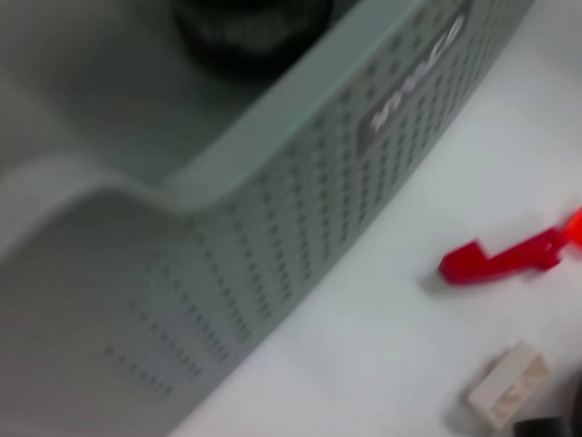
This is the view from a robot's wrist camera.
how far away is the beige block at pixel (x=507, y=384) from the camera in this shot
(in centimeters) I'd estimate 25.5 centimeters.
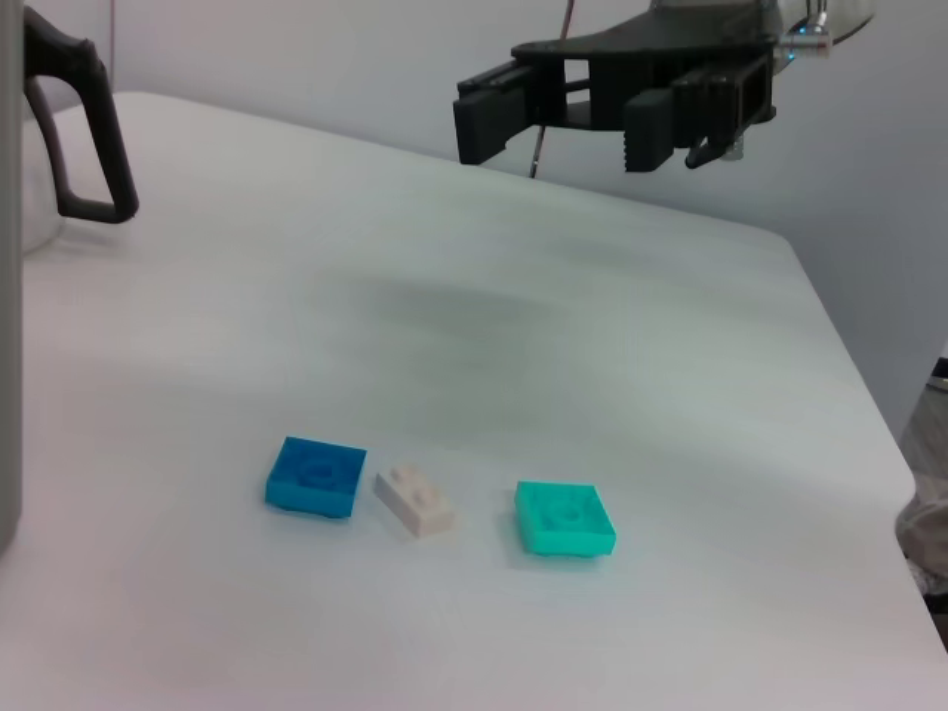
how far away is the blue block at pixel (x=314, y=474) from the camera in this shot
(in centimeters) I'd estimate 33.1 centimeters.
